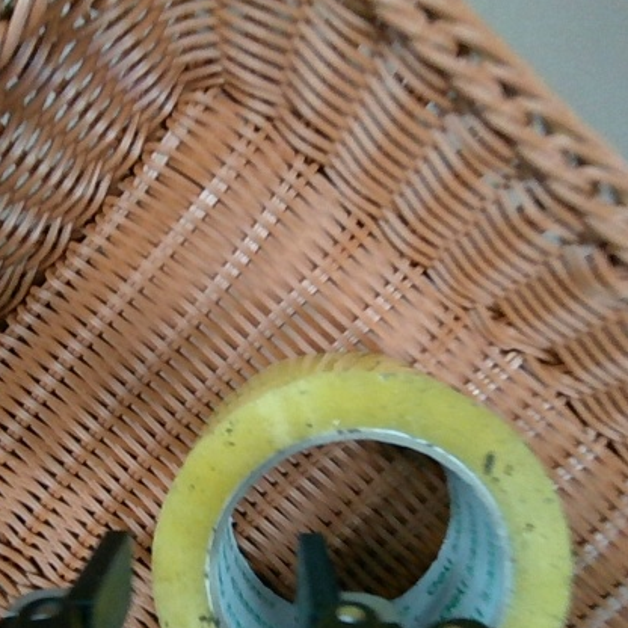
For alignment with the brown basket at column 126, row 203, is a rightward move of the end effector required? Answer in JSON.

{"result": false}

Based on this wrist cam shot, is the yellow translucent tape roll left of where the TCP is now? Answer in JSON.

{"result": false}

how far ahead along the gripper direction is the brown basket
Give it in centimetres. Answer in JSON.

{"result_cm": 4.3}

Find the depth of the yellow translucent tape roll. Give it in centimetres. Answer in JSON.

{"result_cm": 16.1}

